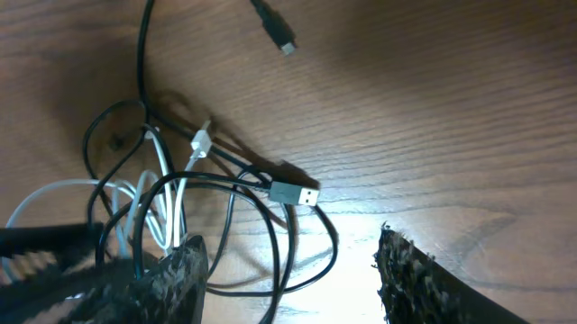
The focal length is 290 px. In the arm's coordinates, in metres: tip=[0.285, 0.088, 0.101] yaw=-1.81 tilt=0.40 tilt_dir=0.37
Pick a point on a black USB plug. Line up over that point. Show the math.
Black USB plug: at (295, 193)
Going straight down, the gripper lands at: (324, 194)
Offset right in the image: about -0.020 m
Offset up in the image: about 0.000 m
Image right, in the arm's axes = (cos(yaw), sin(yaw)) = (cos(-1.81), sin(-1.81)) = (-0.237, -0.972)
Image up, in the arm's axes = (-sin(yaw), cos(yaw)) = (0.972, -0.237)
Move = offset right * image right + offset up * image up = -0.020 * (-0.237, -0.972) + 0.000 * (0.972, -0.237) = (0.005, 0.019) m
Target = tip + move = (0.285, 0.088) + (0.005, 0.019) = (0.290, 0.107) m
Distance to move = sqrt(0.005^2 + 0.019^2) = 0.01965 m
Lined up to begin with (within 0.02 m)? 0.01965 < 0.02, so yes
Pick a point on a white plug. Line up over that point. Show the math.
White plug: at (200, 142)
Going straight down, the gripper lands at: (324, 194)
Offset right in the image: about -0.084 m
Offset up in the image: about 0.035 m
Image right, in the arm's axes = (cos(yaw), sin(yaw)) = (cos(-1.81), sin(-1.81)) = (-0.237, -0.972)
Image up, in the arm's axes = (-sin(yaw), cos(yaw)) = (0.972, -0.237)
Move = offset right * image right + offset up * image up = -0.084 * (-0.237, -0.972) + 0.035 * (0.972, -0.237) = (0.054, 0.073) m
Target = tip + move = (0.285, 0.088) + (0.054, 0.073) = (0.339, 0.161) m
Distance to move = sqrt(0.054^2 + 0.073^2) = 0.091 m
Lined up to begin with (within 0.02 m)? 0.091 >= 0.02, so no
